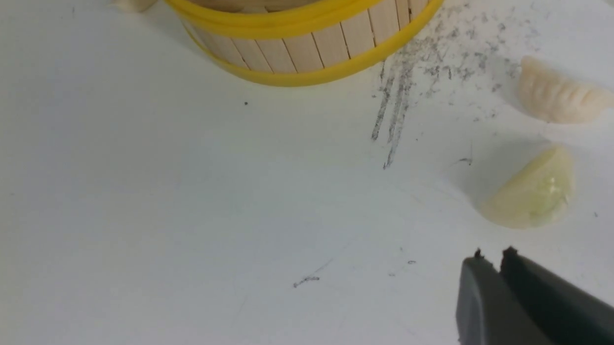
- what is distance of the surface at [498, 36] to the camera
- 29.7 cm
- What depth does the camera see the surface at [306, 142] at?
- 30.5 cm
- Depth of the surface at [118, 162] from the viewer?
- 34.3 cm
